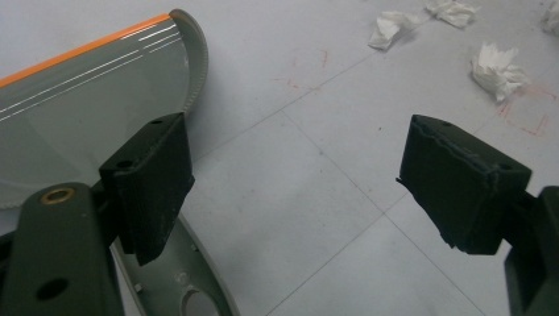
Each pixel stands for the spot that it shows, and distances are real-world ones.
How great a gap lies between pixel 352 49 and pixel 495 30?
0.122m

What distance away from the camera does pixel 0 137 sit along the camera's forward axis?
0.598 ft

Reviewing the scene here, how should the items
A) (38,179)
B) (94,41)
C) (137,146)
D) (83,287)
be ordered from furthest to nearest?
(94,41) > (38,179) > (137,146) > (83,287)

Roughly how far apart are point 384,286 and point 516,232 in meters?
0.084

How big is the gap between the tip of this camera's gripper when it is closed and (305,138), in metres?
0.076

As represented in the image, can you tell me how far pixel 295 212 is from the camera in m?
0.158

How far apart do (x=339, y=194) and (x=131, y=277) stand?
11.3 cm

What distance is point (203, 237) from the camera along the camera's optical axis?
15.1 centimetres

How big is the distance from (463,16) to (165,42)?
24.8cm

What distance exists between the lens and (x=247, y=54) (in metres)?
0.223

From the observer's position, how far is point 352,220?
6.10 inches

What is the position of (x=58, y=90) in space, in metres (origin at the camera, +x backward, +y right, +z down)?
(-0.202, -0.157, -0.048)

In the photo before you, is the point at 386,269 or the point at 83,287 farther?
the point at 386,269

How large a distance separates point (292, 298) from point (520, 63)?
237mm

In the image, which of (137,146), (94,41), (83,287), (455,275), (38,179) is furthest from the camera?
(94,41)

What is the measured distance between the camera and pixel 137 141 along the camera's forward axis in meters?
0.084

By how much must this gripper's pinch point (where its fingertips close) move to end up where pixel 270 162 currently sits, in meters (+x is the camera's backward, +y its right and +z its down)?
(-0.066, -0.010, 0.007)

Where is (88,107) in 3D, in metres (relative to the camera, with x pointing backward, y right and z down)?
(-0.195, -0.131, -0.035)

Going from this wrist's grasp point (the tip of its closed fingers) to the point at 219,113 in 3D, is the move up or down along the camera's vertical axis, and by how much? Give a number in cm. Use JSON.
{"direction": "up", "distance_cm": 2.5}

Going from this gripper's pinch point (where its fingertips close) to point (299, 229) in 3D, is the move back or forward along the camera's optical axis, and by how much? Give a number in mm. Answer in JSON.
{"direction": "forward", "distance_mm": 45}

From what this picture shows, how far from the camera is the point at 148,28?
22.9 centimetres

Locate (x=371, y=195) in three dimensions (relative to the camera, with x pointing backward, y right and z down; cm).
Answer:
(-16.2, 5.2, 2.1)

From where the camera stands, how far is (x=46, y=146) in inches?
7.08

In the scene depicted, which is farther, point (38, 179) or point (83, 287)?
point (38, 179)

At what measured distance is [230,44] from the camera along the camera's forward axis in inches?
9.05

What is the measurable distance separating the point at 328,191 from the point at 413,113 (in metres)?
0.084

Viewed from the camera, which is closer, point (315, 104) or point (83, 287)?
point (83, 287)
